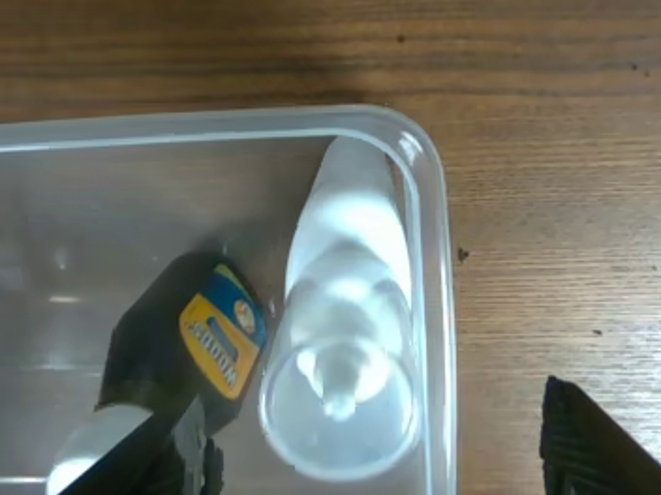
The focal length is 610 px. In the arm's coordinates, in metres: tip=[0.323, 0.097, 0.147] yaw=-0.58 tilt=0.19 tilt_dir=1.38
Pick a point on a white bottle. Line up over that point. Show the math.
White bottle: pixel (337, 392)
Where the gripper would land: (361, 324)
Error right in the picture: about -0.005 m
Error up in the picture: about -0.011 m
Picture right, in the arm's axes = (cos(yaw), sin(yaw)) = (cos(-0.58), sin(-0.58)) = (0.836, -0.548)
Picture up, in the arm's axes = (-sin(yaw), cos(yaw)) = (0.548, 0.836)
Move = error right * picture right + error up * picture up = -0.005 * (0.836, -0.548) + (-0.011) * (0.548, 0.836) = (-0.010, -0.006) m
Target = tip + move = (0.323, 0.097) + (-0.010, -0.006) = (0.313, 0.091) m
Distance to move = sqrt((-0.010)^2 + (-0.006)^2) = 0.012 m
Already lined up (within 0.02 m)? 0.012 < 0.02, so yes
